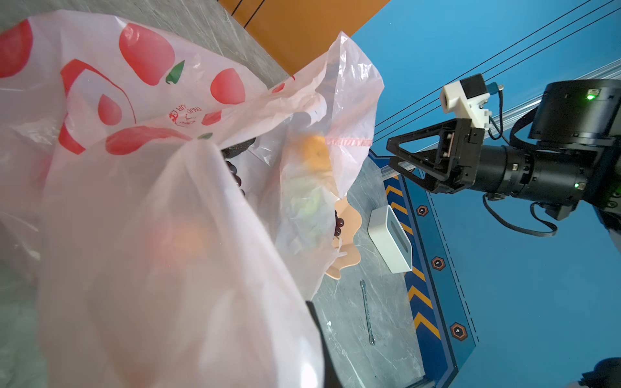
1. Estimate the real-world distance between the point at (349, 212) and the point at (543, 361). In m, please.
0.624
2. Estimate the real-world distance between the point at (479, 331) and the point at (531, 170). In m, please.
0.643
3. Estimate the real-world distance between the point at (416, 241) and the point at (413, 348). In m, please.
0.349
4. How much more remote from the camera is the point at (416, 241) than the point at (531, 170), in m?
0.611
